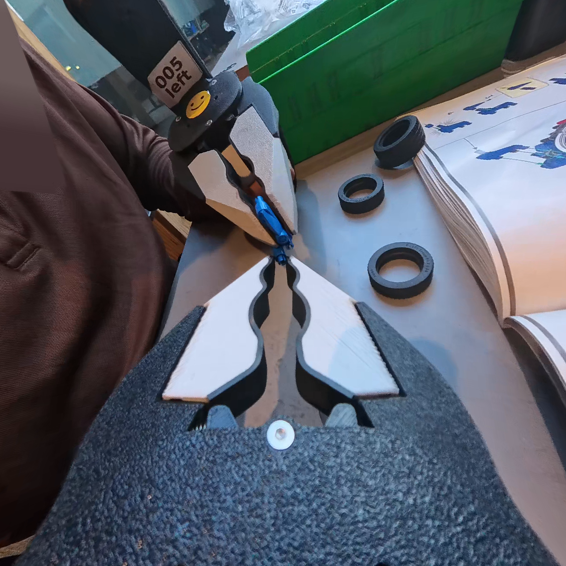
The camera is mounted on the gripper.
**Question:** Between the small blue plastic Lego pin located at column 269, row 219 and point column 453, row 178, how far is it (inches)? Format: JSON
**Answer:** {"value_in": 5.8}

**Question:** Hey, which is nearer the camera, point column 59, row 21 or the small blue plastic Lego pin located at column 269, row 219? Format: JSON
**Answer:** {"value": "small blue plastic Lego pin located at column 269, row 219"}

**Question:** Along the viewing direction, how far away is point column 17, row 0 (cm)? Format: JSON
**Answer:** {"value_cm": 246.2}

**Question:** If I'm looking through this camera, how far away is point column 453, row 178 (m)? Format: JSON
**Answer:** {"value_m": 0.177}

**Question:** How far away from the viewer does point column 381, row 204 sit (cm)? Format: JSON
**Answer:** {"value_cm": 22.7}

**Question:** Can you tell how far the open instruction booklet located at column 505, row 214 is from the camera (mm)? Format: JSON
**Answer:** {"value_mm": 135}

